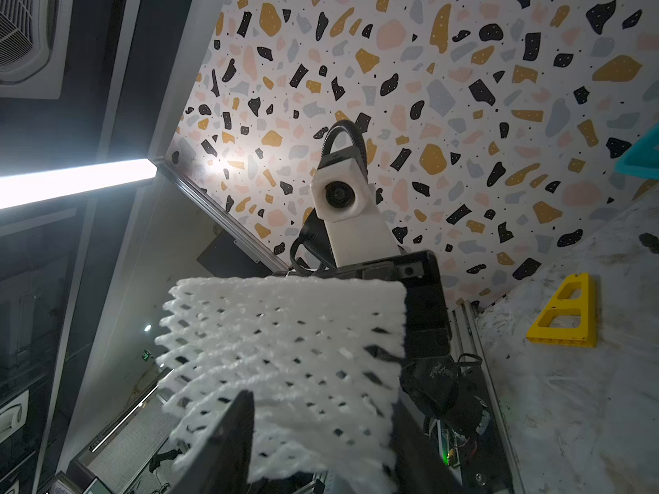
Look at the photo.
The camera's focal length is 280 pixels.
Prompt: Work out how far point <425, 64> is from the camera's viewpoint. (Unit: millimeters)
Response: 597 millimeters

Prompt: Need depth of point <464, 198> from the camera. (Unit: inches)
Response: 26.0 inches

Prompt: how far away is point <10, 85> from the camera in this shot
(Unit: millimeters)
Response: 1283 millimeters

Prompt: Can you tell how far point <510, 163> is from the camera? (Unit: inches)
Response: 24.1 inches

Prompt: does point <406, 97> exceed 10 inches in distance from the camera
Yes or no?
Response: Yes

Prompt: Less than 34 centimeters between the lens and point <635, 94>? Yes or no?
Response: No

